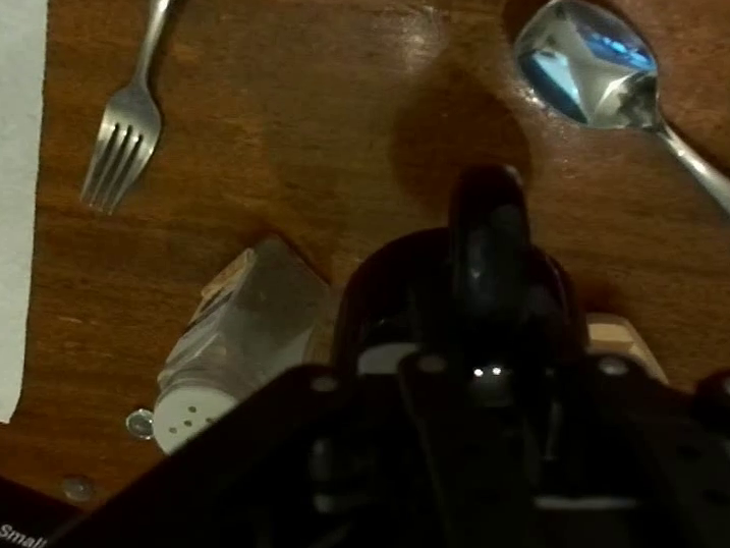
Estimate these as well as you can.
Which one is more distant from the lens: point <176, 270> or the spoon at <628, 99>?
Point <176, 270>.
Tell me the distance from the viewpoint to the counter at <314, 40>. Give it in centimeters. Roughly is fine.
Approximately 29 centimeters.
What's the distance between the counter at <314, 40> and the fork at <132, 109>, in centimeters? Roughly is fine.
Approximately 8 centimeters.
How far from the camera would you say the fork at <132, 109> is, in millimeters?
Approximately 313 millimeters.
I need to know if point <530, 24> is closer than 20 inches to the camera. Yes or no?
Yes.
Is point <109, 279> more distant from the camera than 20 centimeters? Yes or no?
Yes.
